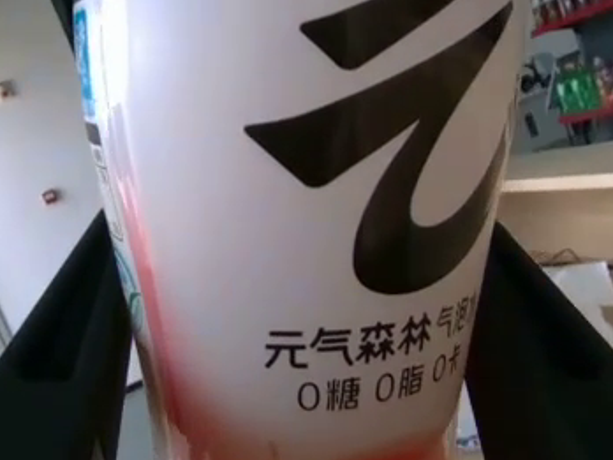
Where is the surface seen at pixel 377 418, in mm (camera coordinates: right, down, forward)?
(10, 28, 87)

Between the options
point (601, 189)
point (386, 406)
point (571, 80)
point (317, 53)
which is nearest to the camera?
point (317, 53)

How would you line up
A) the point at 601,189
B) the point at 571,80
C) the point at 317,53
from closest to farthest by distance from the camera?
the point at 317,53
the point at 601,189
the point at 571,80

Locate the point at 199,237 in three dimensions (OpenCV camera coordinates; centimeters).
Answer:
(-1.4, 0.1, 7.2)

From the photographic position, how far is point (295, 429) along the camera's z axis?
8.4 cm

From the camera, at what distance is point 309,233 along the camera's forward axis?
7.3 cm

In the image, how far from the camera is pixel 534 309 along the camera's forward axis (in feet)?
0.32

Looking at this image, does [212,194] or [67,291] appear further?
[67,291]

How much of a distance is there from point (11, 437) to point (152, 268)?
0.088ft

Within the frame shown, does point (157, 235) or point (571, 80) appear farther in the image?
point (571, 80)

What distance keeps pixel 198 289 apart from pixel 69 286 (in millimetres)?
30

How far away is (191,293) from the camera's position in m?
0.07

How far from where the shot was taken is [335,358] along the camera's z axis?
3.18 inches

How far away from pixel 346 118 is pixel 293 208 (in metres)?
0.01

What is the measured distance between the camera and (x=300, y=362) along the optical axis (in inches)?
3.14

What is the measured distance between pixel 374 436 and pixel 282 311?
0.03m

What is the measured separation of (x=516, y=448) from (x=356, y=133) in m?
0.05

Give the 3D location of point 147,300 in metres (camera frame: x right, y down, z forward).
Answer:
(-0.022, 0.010, 0.079)

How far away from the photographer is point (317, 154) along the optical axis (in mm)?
69

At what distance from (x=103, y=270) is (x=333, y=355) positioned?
0.04m

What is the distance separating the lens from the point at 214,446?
0.09m

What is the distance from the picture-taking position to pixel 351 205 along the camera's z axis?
72 millimetres
